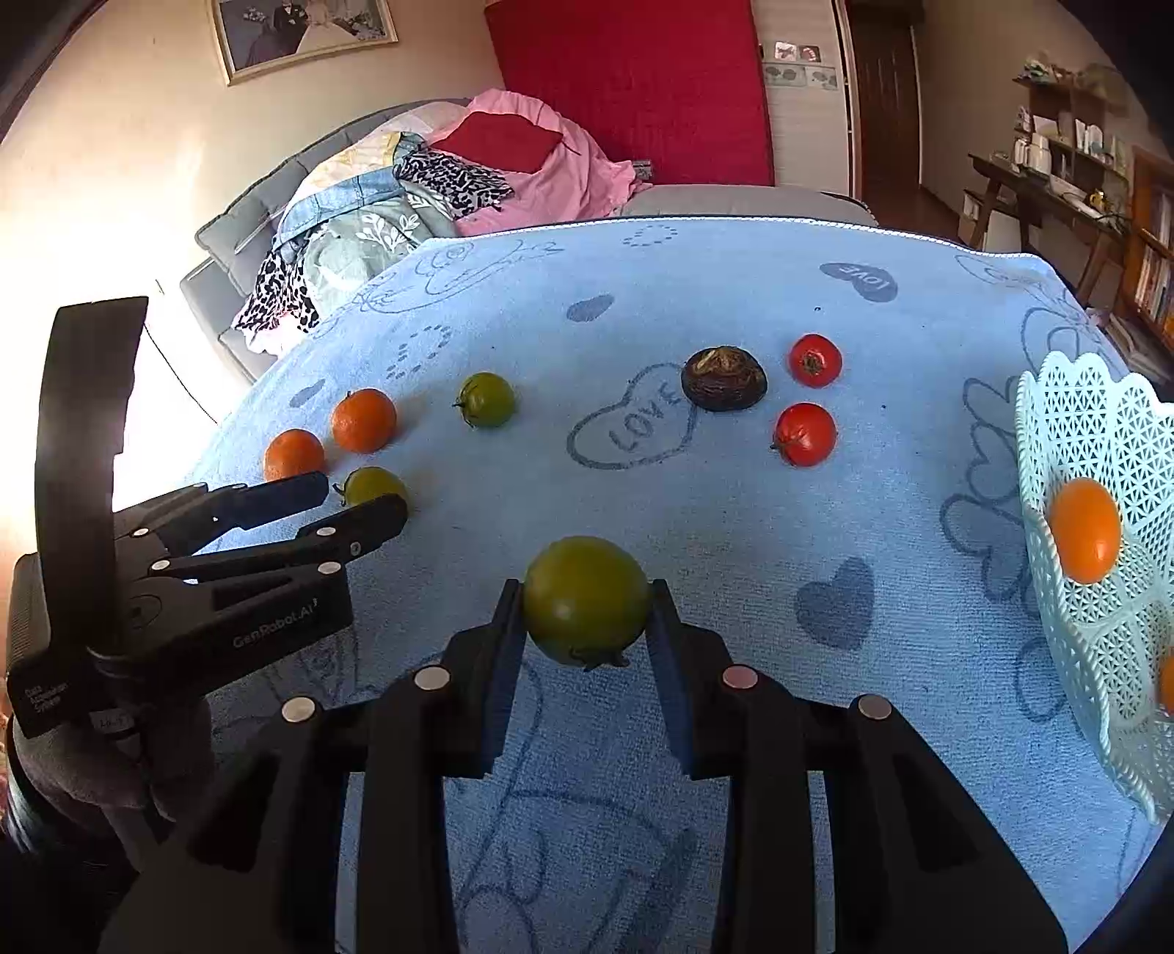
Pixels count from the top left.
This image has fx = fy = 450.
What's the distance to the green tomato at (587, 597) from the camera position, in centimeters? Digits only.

10.2

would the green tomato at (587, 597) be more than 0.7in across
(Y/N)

Y

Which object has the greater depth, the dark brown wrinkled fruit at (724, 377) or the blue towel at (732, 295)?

blue towel

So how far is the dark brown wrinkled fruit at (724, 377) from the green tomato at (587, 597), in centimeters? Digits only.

13.8

